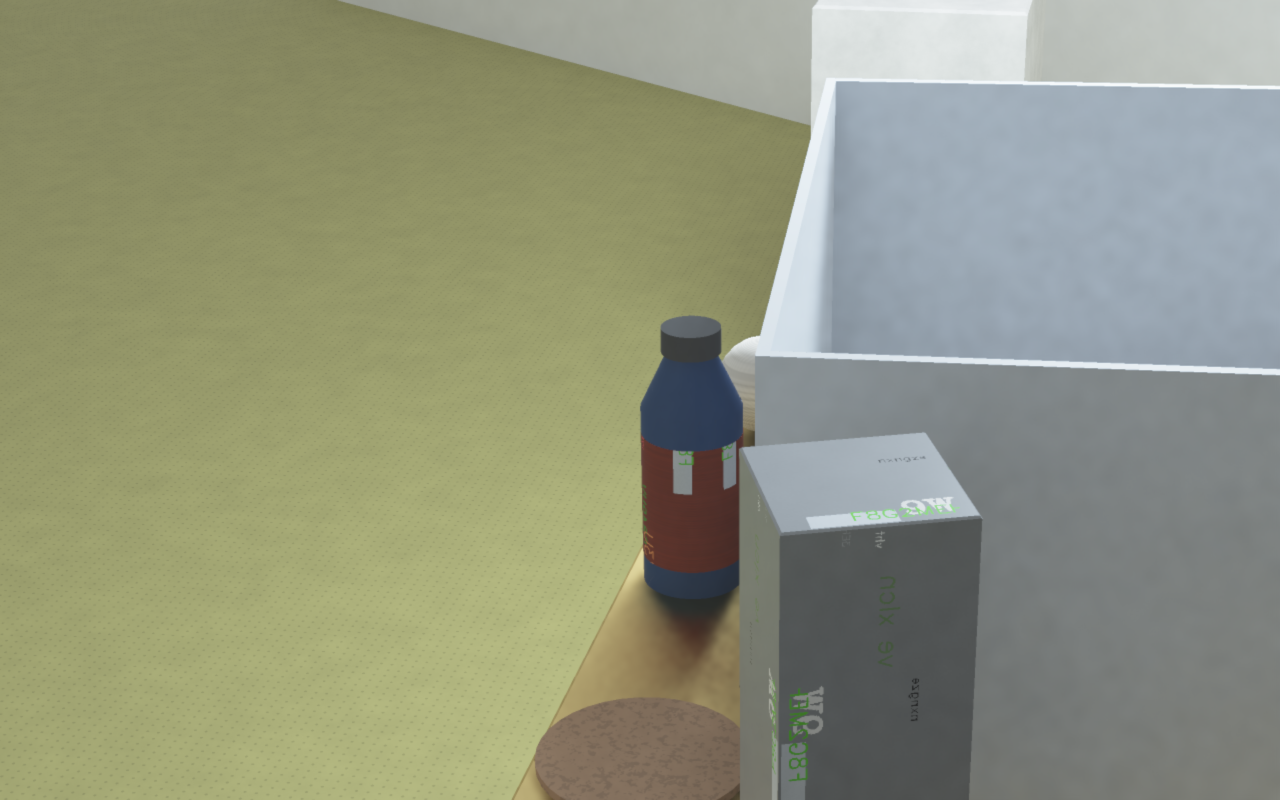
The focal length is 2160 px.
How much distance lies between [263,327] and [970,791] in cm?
286.6

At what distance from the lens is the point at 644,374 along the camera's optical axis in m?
3.395

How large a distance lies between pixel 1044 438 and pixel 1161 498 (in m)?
0.050

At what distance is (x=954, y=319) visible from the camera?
1208 mm

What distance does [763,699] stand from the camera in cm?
73.2

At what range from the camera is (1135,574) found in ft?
2.690

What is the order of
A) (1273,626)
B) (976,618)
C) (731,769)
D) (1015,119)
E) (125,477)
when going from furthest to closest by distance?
(125,477)
(1015,119)
(731,769)
(1273,626)
(976,618)

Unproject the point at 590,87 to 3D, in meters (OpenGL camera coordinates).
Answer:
(-0.114, 0.722, -4.978)

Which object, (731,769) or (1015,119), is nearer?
(731,769)

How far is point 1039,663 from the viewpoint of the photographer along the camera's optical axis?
841mm

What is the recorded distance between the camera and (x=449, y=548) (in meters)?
2.860

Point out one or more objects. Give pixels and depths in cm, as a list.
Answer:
- bottle [691, 465]: 106.1 cm

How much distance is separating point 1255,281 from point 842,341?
228 mm

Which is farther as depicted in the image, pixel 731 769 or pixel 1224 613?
pixel 731 769

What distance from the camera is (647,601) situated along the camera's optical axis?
3.575 feet

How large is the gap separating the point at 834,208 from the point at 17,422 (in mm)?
2335

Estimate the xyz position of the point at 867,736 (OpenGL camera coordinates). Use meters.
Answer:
(0.075, -0.112, -0.715)

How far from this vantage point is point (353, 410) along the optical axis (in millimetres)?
3288
